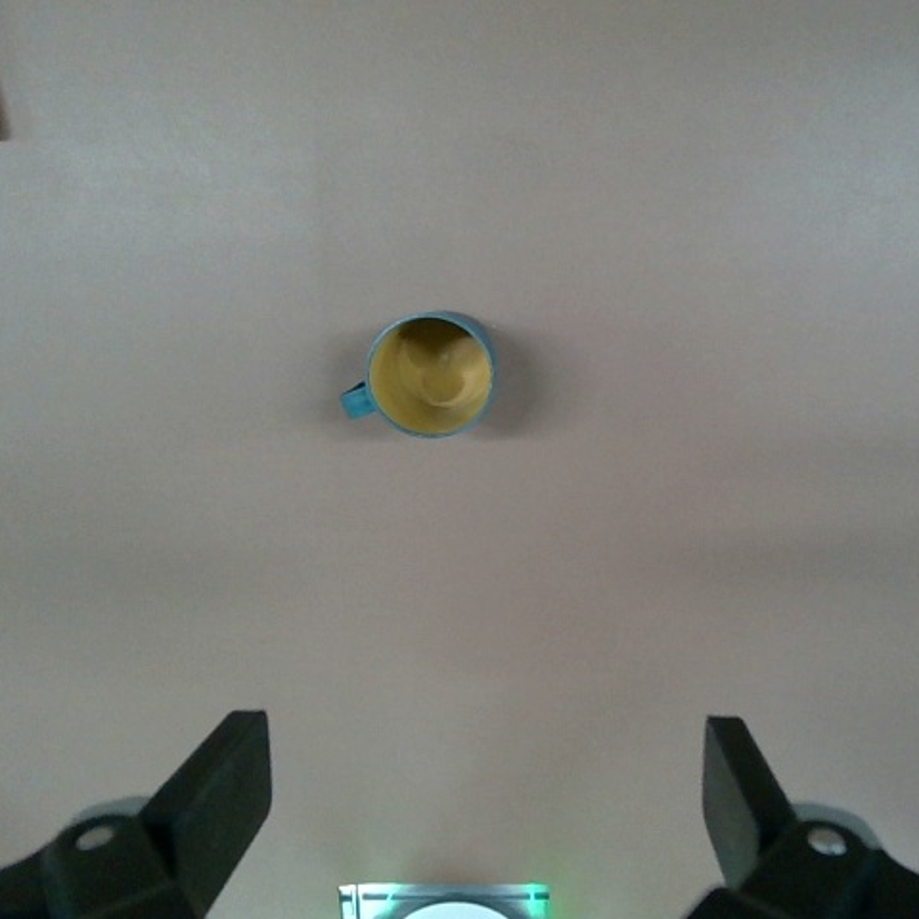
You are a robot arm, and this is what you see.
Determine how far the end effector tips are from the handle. The fingertips are 37.2cm from the handle.
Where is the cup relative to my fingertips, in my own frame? The fingertips need to go 7.2cm left, 7.4cm up and 42.0cm forward.
